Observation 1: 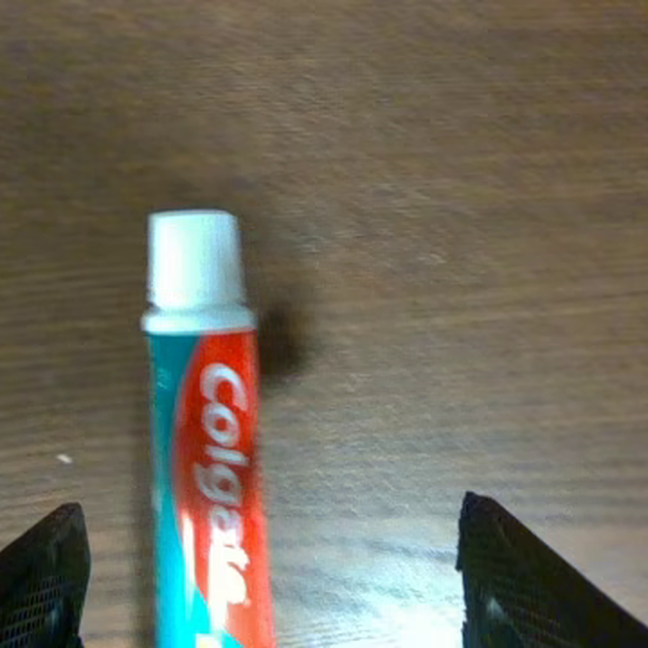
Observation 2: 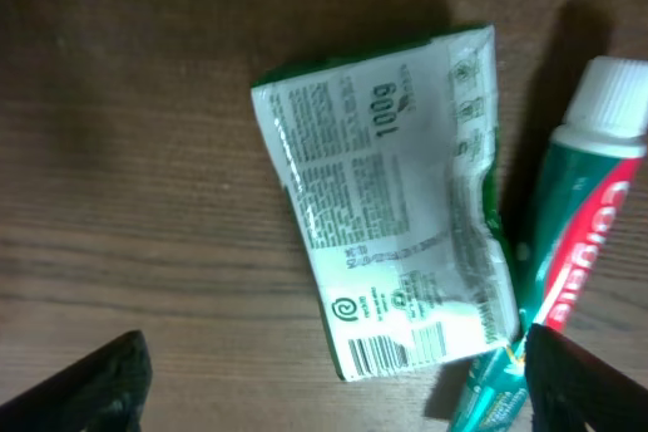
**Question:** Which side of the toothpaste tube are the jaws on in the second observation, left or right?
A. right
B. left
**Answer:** B. left

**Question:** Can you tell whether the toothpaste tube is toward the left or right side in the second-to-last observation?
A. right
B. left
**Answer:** B. left

